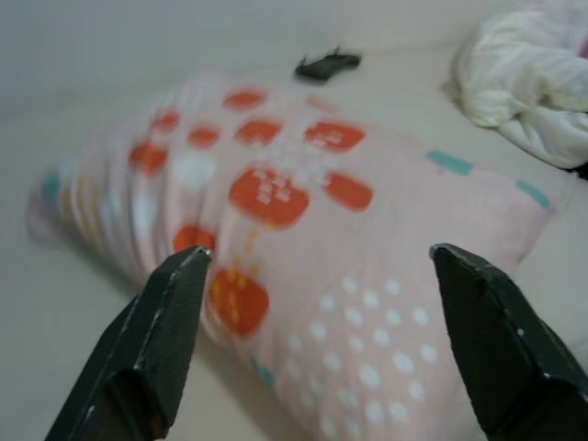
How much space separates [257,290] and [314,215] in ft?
0.29

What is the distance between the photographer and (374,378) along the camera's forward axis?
0.926 feet

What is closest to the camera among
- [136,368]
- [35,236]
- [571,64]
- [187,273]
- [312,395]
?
[136,368]

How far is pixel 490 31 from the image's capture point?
846mm

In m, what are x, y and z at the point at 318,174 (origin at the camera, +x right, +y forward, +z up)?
(0.022, 0.385, 0.045)

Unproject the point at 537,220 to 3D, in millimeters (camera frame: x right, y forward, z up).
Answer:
(261, 404, -3)

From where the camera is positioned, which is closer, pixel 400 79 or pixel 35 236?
pixel 35 236

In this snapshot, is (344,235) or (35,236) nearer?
(344,235)

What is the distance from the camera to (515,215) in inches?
15.15

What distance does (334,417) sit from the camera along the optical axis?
0.29 metres

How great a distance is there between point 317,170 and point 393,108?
0.51 metres

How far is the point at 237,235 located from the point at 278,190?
0.201ft

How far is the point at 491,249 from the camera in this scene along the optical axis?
35.1cm

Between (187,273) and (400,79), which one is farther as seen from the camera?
(400,79)

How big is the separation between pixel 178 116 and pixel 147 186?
4.60 inches

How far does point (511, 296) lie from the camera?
79mm

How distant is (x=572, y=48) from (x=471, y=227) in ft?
2.50

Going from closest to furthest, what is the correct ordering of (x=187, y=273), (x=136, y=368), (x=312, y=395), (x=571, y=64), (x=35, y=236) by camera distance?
1. (x=136, y=368)
2. (x=187, y=273)
3. (x=312, y=395)
4. (x=35, y=236)
5. (x=571, y=64)

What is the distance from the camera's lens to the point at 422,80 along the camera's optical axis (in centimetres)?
92.5

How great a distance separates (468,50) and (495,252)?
2.329 ft

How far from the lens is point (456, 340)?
96 millimetres

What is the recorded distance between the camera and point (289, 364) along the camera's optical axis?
0.31 m

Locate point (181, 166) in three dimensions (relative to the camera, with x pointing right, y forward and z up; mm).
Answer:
(-126, 409, 56)
